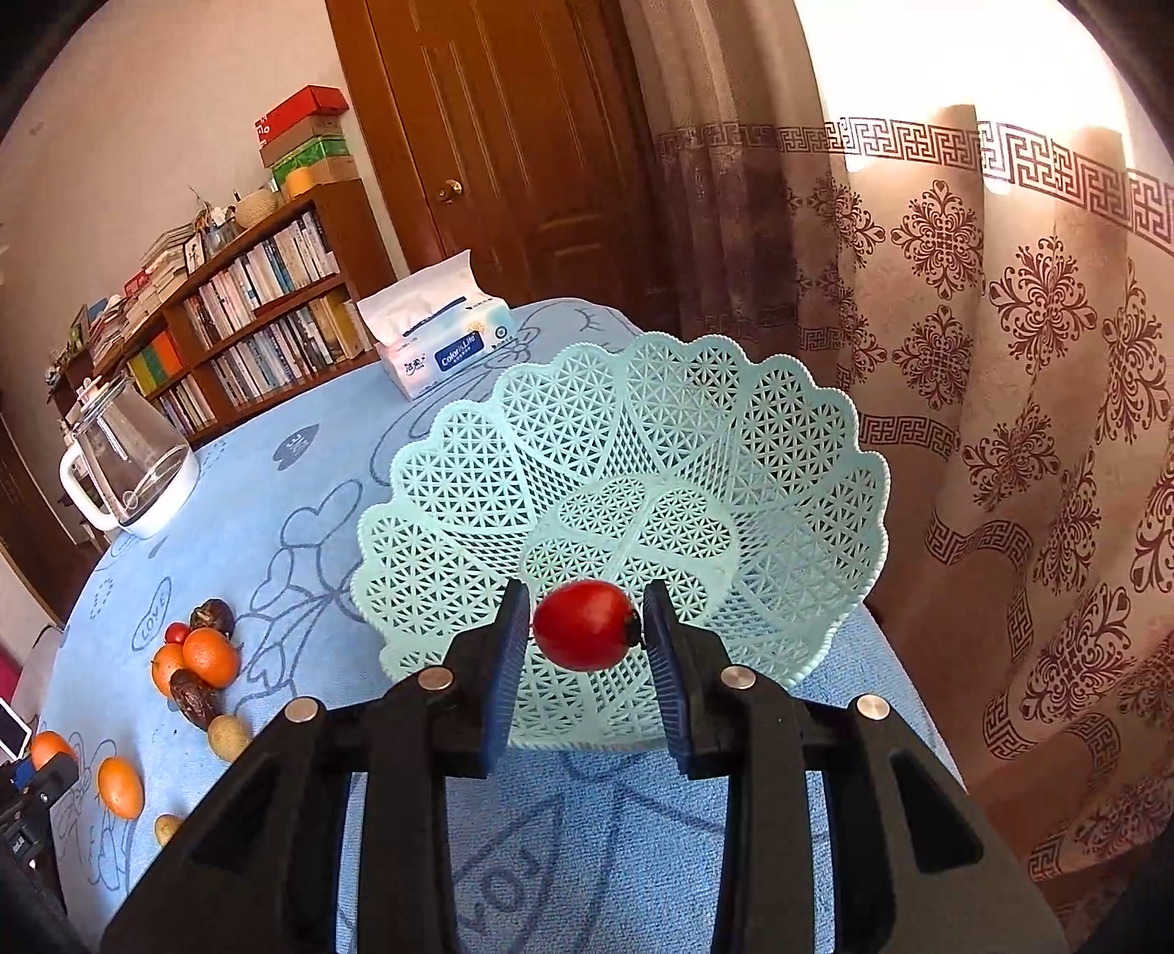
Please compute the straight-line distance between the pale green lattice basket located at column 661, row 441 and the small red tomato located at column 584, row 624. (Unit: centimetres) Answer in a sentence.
Measured in 3D, the distance from the pale green lattice basket to the small red tomato is 15.4 cm.
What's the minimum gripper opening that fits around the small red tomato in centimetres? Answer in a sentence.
To fit around the small red tomato, the fingers should spread 2.7 cm.
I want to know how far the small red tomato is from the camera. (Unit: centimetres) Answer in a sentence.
The camera sees the small red tomato at a depth of 11.0 cm.
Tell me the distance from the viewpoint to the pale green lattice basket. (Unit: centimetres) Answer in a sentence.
Relative to the camera, the pale green lattice basket sits at a depth of 24.6 cm.
